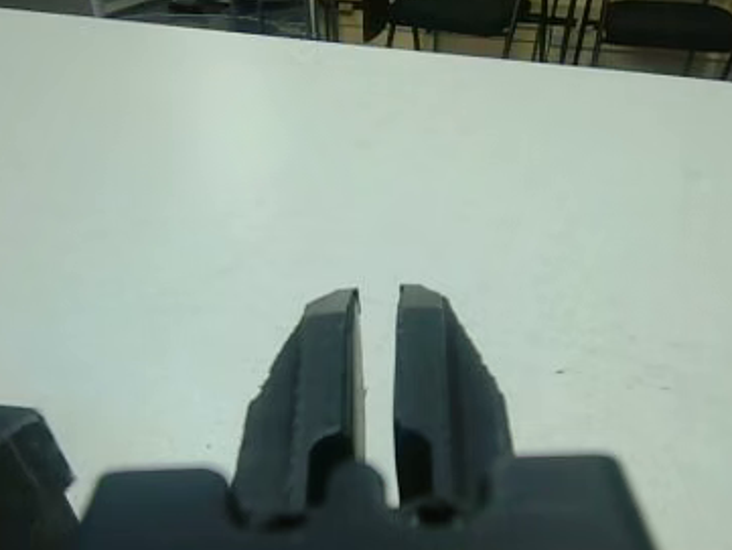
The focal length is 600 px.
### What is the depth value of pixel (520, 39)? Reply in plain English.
Pixel (520, 39) sits about 2.489 m away.

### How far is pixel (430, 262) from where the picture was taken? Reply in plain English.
0.295 m.

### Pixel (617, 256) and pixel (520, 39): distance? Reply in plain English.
approx 2.433 m

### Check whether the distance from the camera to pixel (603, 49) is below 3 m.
yes

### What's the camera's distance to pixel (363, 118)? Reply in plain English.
It's 0.451 m away.

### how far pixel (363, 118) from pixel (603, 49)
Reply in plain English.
It's about 2.224 m.

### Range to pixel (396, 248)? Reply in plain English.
The camera is 0.306 m from pixel (396, 248).

